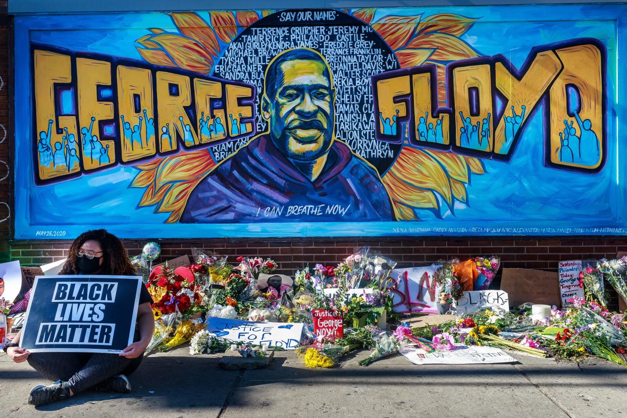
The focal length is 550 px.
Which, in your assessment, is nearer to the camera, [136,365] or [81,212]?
[136,365]

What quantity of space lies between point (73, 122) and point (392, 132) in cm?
416

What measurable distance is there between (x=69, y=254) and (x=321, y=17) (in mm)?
4447

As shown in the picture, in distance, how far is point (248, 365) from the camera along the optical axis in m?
4.67

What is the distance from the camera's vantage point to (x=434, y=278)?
6.79 metres

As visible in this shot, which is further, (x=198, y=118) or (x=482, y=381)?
(x=198, y=118)

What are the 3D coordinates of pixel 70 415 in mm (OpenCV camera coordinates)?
(-1627, 1384, 3688)

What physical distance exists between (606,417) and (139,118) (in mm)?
6095

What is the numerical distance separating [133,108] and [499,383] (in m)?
5.48

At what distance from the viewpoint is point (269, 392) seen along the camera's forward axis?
4.14m

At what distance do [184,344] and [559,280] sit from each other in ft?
15.3

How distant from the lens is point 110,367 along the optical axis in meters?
3.95

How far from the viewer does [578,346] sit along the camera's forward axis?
16.2 feet

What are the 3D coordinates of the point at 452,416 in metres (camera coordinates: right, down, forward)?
(0.92, 1.38, 3.68)

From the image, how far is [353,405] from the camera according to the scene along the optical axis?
389cm

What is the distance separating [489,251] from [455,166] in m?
1.17

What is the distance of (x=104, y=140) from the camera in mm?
7234

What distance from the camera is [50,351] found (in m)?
3.91

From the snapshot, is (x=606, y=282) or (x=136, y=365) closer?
(x=136, y=365)

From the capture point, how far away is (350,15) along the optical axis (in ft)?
23.2

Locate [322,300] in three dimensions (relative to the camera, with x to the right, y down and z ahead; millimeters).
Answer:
(98, 959, 5801)
